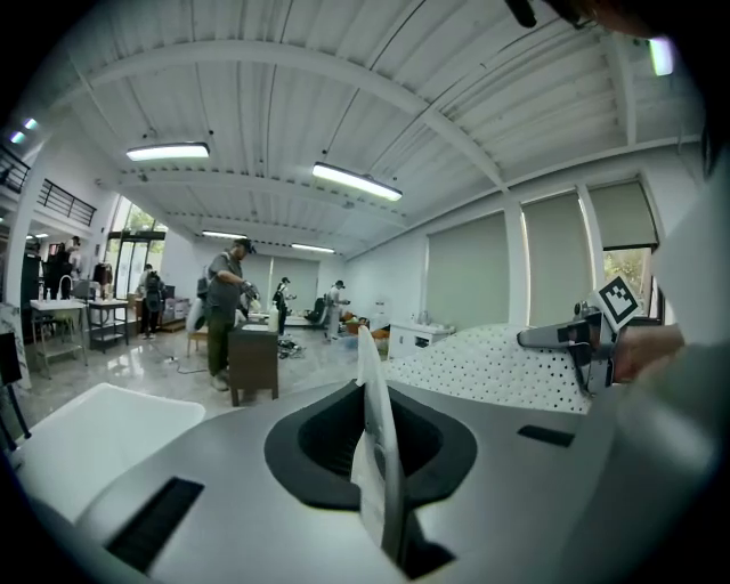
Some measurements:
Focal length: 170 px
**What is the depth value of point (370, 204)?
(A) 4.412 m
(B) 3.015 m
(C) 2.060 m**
(B) 3.015 m

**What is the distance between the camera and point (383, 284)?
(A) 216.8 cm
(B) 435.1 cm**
(B) 435.1 cm

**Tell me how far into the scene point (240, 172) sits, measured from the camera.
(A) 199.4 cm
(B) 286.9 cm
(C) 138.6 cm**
(A) 199.4 cm

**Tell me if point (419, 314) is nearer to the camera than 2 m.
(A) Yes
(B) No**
(B) No

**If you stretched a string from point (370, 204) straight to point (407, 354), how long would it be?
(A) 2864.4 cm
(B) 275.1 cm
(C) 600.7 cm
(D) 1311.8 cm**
(B) 275.1 cm

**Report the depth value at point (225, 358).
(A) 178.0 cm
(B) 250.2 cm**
(A) 178.0 cm

